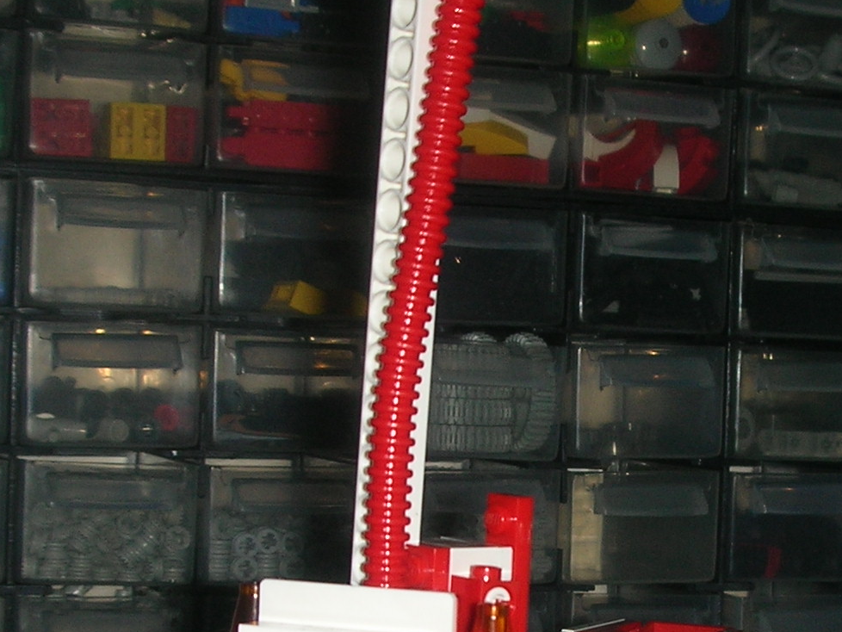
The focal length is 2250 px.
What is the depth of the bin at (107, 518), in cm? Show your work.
Edges: (18, 520), (195, 520)
Physical size ≈ 6.1 cm
Size in the image = 195 - 18 = 177 px
Distance from the camera = focal length · physical size / size in the image = 2250 · 6.1 / 177 = 77.5 cm
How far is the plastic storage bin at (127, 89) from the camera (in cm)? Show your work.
Edges: (28, 95), (203, 95)
Physical size ≈ 6.0 cm
Size in the image = 203 - 28 = 175 px
Distance from the camera = focal length · physical size / size in the image = 2250 · 6.0 / 175 = 77.1 cm
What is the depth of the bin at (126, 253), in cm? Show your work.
Edges: (26, 244), (203, 244)
Physical size ≈ 5.5 cm
Size in the image = 203 - 26 = 177 px
Distance from the camera = focal length · physical size / size in the image = 2250 · 5.5 / 177 = 69.9 cm
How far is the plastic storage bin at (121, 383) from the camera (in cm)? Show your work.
Edges: (21, 383), (199, 383)
Physical size ≈ 5.7 cm
Size in the image = 199 - 21 = 178 px
Distance from the camera = focal length · physical size / size in the image = 2250 · 5.7 / 178 = 72.1 cm
